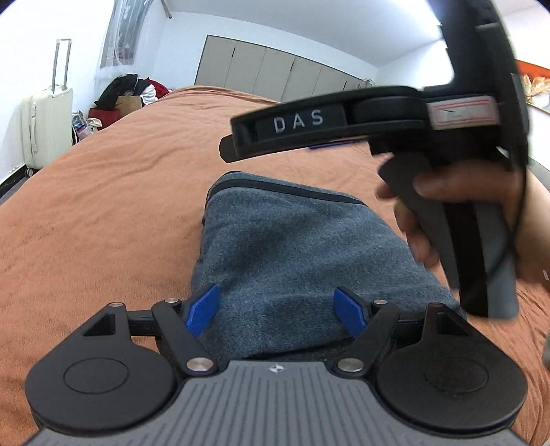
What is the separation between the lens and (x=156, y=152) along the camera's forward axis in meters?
0.445

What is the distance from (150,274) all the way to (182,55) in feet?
12.898

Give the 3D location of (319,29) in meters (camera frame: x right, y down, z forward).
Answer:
(0.601, -2.748, 2.711)

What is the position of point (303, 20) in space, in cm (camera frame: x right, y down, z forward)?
(36.8, -278.3, 257.0)

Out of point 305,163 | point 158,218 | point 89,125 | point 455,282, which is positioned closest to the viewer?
point 455,282

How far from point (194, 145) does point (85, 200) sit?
0.306 m

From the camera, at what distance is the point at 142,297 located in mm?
207

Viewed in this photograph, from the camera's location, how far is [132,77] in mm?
2017

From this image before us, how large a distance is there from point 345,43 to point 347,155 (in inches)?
128.57

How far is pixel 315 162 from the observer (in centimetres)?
67.9

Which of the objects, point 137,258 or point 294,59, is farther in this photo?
point 294,59

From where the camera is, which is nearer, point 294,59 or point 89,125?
point 89,125

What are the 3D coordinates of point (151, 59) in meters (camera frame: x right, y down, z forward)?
(-1.726, -2.378, 2.703)

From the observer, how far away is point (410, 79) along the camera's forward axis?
2.573m

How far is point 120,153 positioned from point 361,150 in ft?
3.050

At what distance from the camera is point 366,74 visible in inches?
132.05

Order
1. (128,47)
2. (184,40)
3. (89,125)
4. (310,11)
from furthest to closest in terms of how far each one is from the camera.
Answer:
(184,40) → (310,11) → (128,47) → (89,125)

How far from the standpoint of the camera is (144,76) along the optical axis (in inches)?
108.67

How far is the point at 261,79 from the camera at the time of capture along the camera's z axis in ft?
10.810

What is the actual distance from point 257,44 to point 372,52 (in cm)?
167.0

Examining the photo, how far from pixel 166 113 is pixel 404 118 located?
781mm

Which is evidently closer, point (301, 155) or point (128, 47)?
point (301, 155)

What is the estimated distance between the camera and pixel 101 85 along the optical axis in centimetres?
178.5
